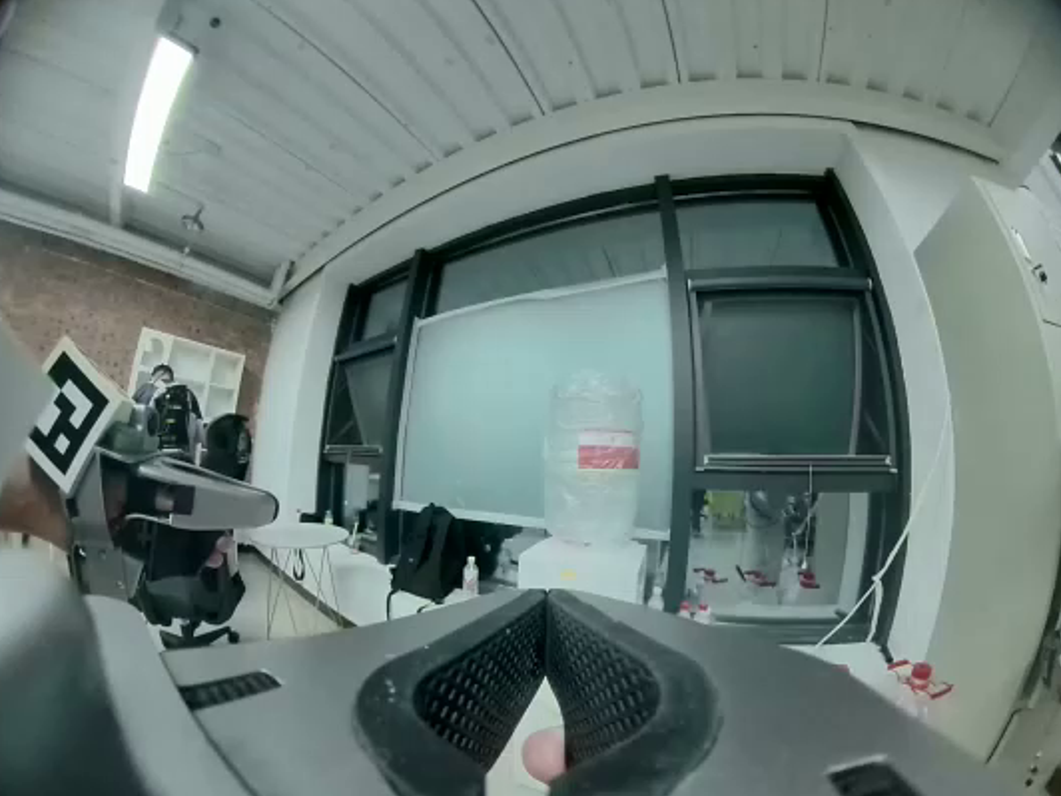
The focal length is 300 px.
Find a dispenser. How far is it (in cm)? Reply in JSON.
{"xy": [581, 565], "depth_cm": 67.6}
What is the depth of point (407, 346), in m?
1.889
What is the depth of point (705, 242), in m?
1.278
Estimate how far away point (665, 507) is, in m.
1.199
